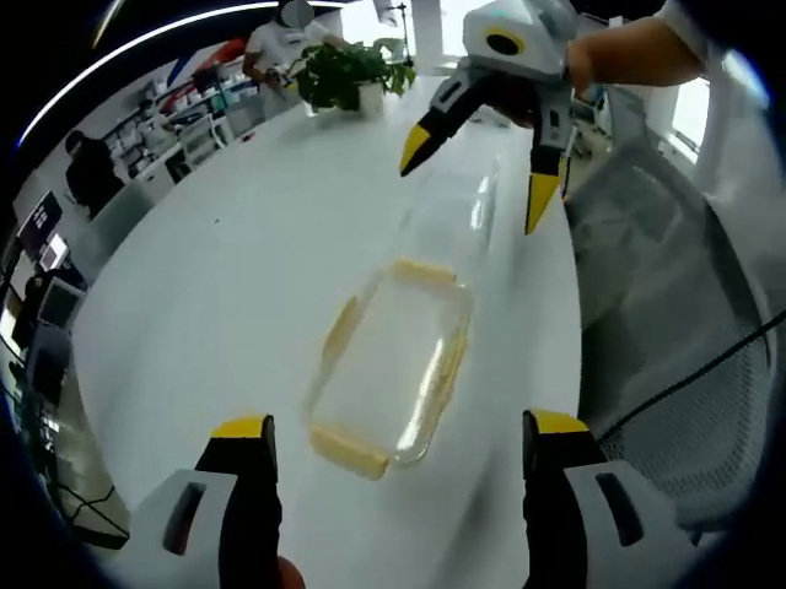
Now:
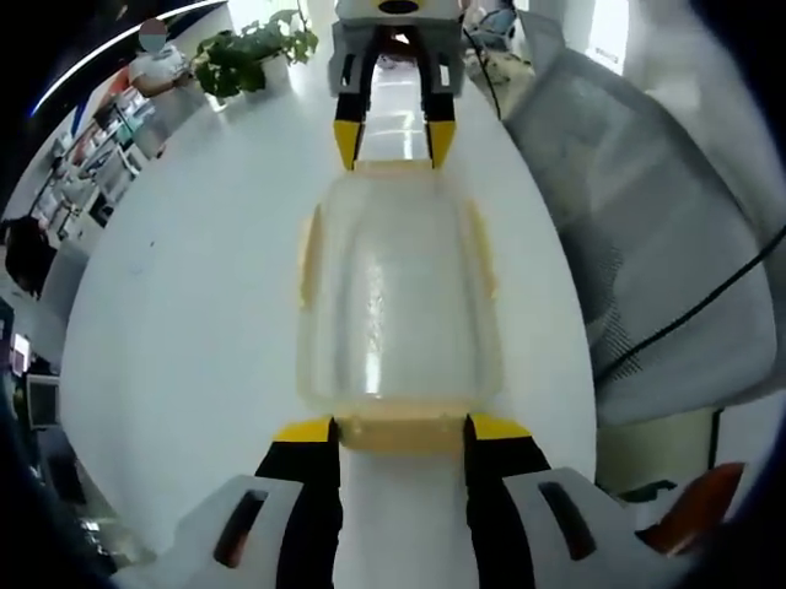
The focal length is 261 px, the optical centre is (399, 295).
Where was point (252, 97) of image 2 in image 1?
[344, 115]
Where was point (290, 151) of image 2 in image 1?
[365, 181]
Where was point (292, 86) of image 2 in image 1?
[383, 116]
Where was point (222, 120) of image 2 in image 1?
[312, 127]
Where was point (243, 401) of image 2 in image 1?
[254, 387]
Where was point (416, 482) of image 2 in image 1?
[374, 509]
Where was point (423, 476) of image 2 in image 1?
[381, 506]
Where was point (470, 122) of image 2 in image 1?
hidden
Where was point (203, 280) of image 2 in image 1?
[254, 272]
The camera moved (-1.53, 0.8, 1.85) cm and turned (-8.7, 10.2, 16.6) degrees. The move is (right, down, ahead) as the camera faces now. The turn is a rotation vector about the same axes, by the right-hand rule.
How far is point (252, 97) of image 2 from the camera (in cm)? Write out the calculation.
In image 1: (344, 115)
Lens distortion: too large to triangulate
Depth: about 54.8 cm
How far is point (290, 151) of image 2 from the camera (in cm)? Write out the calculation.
In image 1: (365, 181)
Lens distortion: too large to triangulate
Depth: about 32.7 cm
